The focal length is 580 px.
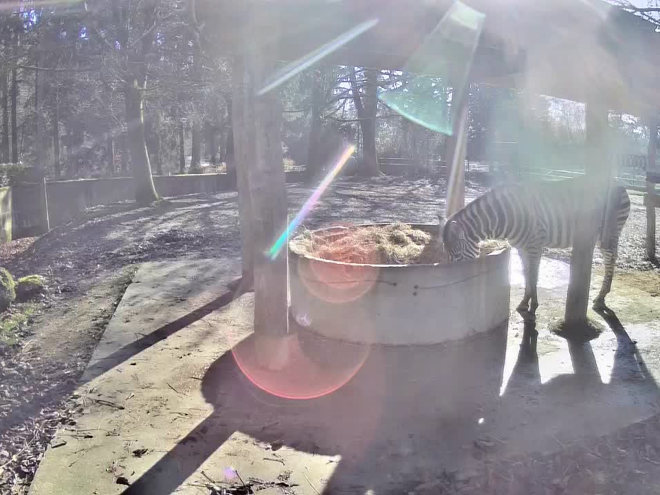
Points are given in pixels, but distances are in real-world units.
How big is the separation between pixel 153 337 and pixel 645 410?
486 centimetres

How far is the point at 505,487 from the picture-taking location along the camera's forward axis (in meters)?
3.54

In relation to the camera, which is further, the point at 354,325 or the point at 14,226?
the point at 14,226

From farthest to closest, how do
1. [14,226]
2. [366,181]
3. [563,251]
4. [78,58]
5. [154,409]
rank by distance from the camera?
[366,181]
[14,226]
[78,58]
[563,251]
[154,409]

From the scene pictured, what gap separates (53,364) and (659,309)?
23.3ft

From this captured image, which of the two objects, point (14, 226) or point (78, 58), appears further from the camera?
point (14, 226)

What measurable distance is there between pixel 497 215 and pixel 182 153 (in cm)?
2779

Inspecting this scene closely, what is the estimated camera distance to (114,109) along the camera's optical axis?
27.3 meters

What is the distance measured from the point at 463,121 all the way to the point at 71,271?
7.17 metres

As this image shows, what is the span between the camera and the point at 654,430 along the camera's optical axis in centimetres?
418

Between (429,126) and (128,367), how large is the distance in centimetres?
2720

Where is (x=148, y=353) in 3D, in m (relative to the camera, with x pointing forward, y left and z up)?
(5.98, 1.85, -1.07)

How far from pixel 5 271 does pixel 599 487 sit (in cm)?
800

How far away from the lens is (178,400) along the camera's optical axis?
4892mm

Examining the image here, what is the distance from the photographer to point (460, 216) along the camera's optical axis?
677 cm

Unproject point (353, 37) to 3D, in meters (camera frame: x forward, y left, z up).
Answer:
(5.45, -0.22, 1.98)

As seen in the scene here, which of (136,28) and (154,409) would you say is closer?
(154,409)

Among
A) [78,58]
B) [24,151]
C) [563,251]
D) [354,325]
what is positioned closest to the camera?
[354,325]

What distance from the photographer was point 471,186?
24399 millimetres

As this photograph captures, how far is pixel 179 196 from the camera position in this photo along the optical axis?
74.0 feet

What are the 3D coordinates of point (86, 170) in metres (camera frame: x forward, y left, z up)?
(35.95, 14.81, 4.68)

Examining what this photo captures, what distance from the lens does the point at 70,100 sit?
73.9 ft

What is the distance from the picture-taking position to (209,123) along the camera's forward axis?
30658mm
